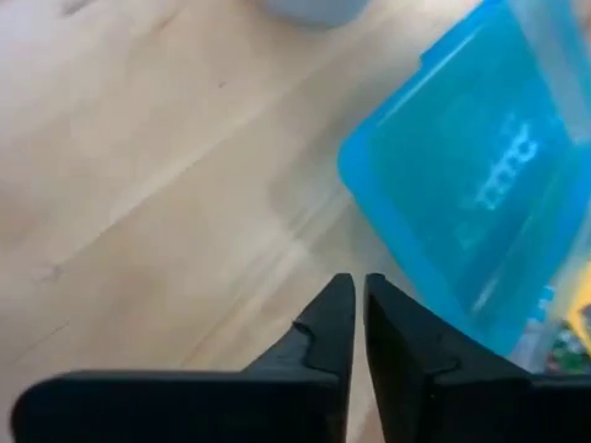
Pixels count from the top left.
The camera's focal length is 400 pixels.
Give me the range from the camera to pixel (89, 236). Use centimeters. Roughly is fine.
15cm
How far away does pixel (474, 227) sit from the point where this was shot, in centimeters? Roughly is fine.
23cm
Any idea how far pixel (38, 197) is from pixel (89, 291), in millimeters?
37mm
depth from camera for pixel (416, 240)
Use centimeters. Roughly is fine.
21cm
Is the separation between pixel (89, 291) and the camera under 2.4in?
No
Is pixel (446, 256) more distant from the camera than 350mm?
No
